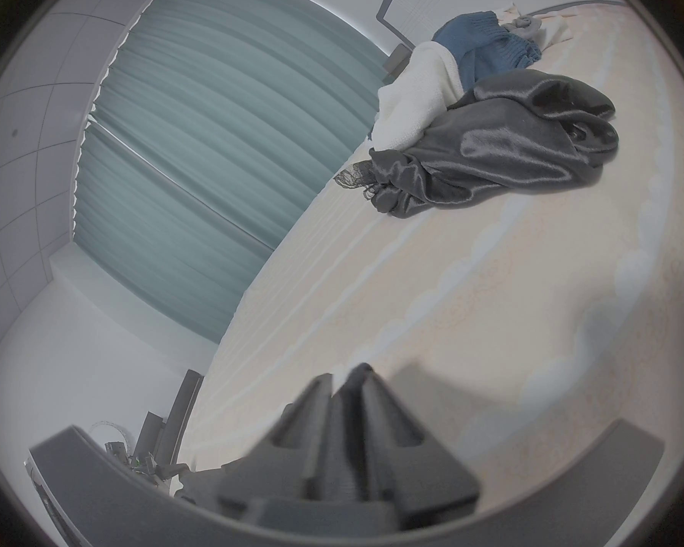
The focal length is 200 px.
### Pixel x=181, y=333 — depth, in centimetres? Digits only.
191.3

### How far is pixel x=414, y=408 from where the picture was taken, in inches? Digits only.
3.3

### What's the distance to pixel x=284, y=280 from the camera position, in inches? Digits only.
19.0

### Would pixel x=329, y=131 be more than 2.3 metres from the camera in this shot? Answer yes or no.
No

